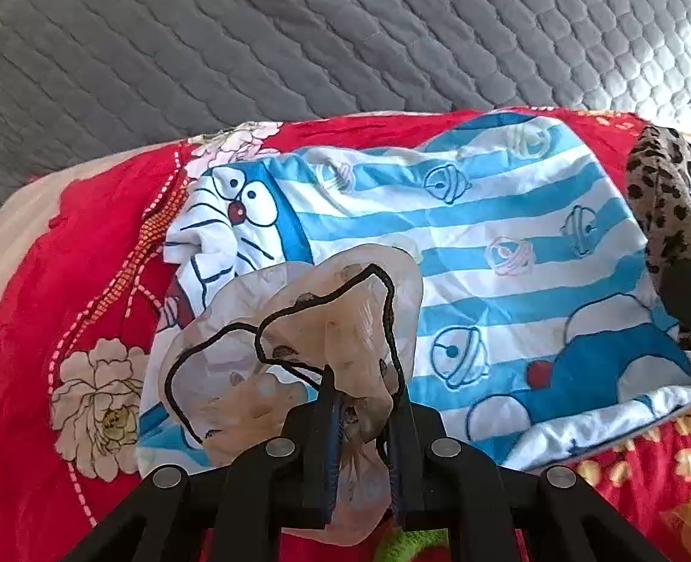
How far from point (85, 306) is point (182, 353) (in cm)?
19.3

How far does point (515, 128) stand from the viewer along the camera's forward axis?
9.86 inches

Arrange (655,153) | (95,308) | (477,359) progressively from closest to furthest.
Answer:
(655,153) < (477,359) < (95,308)

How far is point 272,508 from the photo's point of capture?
0.210 ft

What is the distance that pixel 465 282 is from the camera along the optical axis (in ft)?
0.754

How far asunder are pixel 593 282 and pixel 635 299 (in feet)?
0.130

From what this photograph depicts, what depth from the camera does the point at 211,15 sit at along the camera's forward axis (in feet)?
1.167

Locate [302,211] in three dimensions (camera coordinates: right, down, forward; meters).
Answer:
(-0.032, -0.051, 0.272)

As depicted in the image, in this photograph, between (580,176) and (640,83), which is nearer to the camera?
(580,176)

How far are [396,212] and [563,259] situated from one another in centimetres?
13.1

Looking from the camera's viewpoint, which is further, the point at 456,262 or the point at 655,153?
the point at 456,262

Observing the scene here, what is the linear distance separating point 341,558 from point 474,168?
0.861ft

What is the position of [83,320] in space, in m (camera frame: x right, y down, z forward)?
(-0.194, 0.029, 0.224)

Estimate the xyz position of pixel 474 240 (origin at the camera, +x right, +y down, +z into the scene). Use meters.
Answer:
(0.092, -0.029, 0.253)

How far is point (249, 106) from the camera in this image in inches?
17.40

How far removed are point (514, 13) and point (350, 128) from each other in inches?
11.98

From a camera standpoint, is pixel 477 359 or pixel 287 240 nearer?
pixel 477 359

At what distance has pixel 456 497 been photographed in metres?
0.063

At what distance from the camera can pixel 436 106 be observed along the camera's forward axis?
461 millimetres

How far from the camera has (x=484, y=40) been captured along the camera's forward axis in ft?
1.316

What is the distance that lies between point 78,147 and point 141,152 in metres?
0.134

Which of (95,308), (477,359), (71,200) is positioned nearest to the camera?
(477,359)

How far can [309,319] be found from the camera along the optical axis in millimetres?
105
